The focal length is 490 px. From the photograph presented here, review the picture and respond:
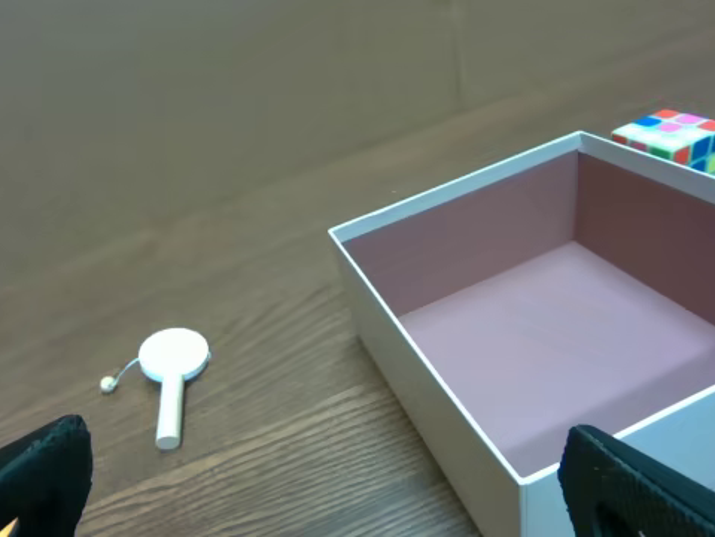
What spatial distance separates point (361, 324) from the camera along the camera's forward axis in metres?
0.315

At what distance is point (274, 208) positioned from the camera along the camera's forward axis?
0.541 meters

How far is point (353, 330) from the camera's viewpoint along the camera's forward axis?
0.356 metres

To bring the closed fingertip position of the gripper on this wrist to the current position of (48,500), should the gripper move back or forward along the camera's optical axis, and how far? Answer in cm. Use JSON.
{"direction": "back", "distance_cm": 1.7}

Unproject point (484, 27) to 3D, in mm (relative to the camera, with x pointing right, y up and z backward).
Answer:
(154, 293, -597)

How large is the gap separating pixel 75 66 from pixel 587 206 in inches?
19.35

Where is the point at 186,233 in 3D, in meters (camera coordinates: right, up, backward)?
(-0.195, 0.040, -0.541)

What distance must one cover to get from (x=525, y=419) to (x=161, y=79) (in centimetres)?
47.6

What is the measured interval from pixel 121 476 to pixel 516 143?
482 millimetres

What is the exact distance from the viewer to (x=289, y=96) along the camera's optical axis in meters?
0.558

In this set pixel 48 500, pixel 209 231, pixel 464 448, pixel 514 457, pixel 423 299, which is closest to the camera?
pixel 48 500

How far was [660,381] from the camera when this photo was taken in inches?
10.63

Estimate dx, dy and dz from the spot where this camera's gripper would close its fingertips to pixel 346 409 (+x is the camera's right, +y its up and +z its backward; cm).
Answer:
(-0.1, -5.3, -20.4)

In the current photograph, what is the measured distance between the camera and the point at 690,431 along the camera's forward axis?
0.178 m

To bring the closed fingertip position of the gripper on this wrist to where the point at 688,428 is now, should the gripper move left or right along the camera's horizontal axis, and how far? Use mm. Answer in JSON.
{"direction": "right", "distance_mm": 124}

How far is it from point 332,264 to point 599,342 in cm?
21.7

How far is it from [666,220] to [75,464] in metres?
0.332

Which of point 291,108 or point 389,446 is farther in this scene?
point 291,108

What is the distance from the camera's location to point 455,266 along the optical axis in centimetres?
35.2

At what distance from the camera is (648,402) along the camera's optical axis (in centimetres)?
26.2

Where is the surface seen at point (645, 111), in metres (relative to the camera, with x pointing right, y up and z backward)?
(0.305, 0.167, -0.528)

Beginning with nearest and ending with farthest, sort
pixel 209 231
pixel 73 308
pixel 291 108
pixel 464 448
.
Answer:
pixel 464 448 → pixel 73 308 → pixel 209 231 → pixel 291 108

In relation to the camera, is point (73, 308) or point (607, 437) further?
point (73, 308)

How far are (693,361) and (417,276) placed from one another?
0.165 m

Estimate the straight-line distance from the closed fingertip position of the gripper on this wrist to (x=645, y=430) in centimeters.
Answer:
12.4

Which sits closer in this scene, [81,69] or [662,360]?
[662,360]

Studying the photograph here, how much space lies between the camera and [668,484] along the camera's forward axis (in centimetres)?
7.2
